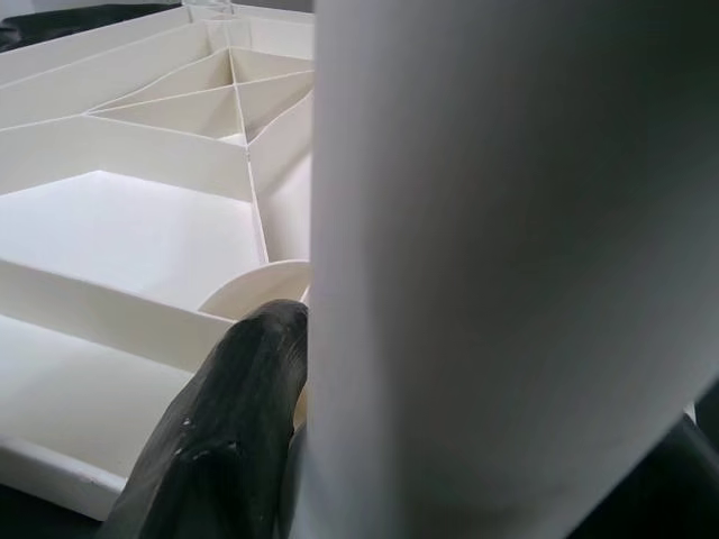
From the camera, how far is pixel (x=136, y=480) (millimetres)? Roughly is fine. Write numbers in words. fifty-eight millimetres
Please determine how far apart pixel (x=420, y=352) and pixel (x=580, y=119) are. Use millimetres. Roughly is fine. Write numbers in words. thirty-three millimetres
How far away from the viewer does pixel (x=274, y=375) sit (millimetres)? Roughly is fine. Write numbers in words. sixty-eight millimetres
Can you measure pixel (x=309, y=484) to pixel (x=274, y=375) (millimetres)? Roughly is fine. Write numbers in words. sixteen millimetres
